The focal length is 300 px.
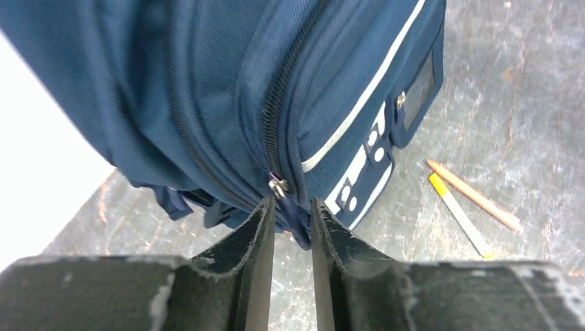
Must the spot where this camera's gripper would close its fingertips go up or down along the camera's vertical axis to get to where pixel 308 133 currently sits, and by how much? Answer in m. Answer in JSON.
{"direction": "up", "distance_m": 0.033}

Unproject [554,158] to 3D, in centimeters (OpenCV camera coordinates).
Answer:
(34.0, -1.1, 39.0)

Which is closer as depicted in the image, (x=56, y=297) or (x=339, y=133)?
(x=56, y=297)

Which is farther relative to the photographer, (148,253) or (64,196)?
(64,196)

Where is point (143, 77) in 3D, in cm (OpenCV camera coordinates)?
(-6.1, -3.5, 11.6)

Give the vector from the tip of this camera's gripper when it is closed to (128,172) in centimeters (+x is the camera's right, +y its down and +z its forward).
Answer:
(-9.3, -1.6, 1.7)

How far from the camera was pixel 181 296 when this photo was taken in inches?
1.45

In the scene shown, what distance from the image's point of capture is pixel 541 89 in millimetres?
419

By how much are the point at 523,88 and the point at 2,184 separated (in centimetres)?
76.5

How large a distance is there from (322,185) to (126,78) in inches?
5.17

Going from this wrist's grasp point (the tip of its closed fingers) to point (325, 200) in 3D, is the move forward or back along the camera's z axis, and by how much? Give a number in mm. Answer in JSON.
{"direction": "forward", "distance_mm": 82}

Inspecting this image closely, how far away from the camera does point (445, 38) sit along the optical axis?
46.9 cm

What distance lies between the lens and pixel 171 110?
0.402 ft

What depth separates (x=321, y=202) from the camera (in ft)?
0.431

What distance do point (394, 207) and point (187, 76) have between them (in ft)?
1.191

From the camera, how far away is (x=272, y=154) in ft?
0.438

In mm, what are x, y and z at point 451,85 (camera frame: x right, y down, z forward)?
(232, -122, 445)

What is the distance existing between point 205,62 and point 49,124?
18.14 inches

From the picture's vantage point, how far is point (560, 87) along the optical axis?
0.414 m

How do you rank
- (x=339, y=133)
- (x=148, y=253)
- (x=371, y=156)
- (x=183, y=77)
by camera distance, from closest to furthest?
(x=183, y=77)
(x=339, y=133)
(x=371, y=156)
(x=148, y=253)

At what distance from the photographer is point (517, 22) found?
453 mm

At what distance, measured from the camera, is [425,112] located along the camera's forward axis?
0.412 meters

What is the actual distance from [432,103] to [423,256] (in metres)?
0.222

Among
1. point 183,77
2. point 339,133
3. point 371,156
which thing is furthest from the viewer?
point 371,156

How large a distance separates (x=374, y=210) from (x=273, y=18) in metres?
0.352

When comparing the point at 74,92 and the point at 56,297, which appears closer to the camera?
the point at 56,297

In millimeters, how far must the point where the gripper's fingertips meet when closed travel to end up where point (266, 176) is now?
23
